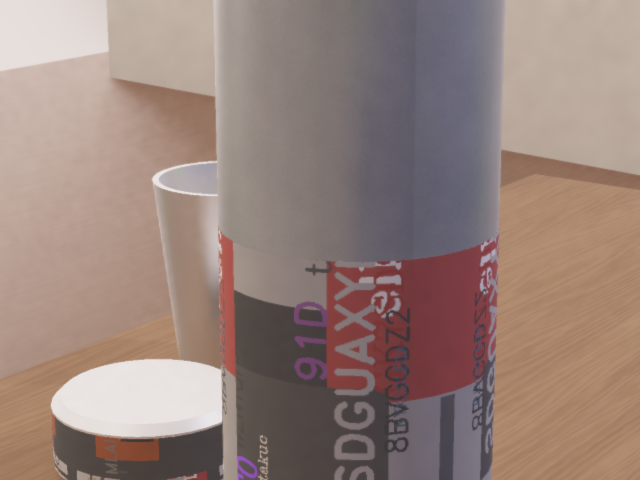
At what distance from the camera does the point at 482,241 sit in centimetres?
46.3

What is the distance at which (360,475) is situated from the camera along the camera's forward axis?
462mm

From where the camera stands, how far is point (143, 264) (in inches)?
142.50

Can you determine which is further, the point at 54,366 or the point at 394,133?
the point at 54,366

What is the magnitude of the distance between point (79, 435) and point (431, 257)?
9.82 inches

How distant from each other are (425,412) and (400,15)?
0.119 meters

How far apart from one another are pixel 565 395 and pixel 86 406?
244mm

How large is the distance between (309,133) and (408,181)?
1.23 inches

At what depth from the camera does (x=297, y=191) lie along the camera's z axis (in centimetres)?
44.3

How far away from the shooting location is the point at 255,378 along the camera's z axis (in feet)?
1.537

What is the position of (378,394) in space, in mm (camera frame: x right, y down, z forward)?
(17, 45, 456)

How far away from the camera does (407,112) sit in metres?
0.434

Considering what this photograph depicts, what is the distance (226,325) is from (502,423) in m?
0.282

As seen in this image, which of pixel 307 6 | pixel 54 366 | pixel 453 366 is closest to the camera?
pixel 307 6

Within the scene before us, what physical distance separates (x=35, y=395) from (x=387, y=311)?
35.9 cm

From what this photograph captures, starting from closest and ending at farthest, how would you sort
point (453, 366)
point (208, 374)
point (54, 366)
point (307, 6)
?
point (307, 6) → point (453, 366) → point (208, 374) → point (54, 366)

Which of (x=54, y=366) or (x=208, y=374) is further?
(x=54, y=366)

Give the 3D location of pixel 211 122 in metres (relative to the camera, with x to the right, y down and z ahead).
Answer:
(-0.365, -0.396, 5.215)

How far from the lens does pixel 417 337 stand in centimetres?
45.4

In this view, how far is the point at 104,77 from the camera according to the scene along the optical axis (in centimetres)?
607.0

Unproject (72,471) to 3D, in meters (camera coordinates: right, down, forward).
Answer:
(-0.105, 0.098, 0.655)

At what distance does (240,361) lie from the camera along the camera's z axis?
0.473 m

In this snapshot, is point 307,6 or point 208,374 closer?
point 307,6
